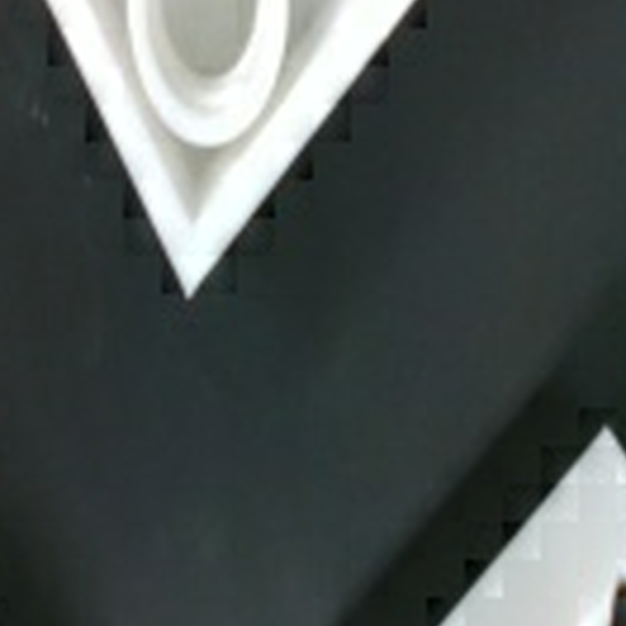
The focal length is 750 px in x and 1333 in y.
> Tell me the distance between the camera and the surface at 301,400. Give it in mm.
196 millimeters
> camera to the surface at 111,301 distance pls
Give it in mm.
184 millimeters
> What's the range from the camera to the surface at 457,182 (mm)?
189 millimeters
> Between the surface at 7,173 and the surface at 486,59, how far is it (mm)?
117 millimeters
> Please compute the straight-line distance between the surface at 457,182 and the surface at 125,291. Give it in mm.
84 millimeters
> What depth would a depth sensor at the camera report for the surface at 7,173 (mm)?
175 millimeters
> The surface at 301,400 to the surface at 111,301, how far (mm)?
51 millimeters
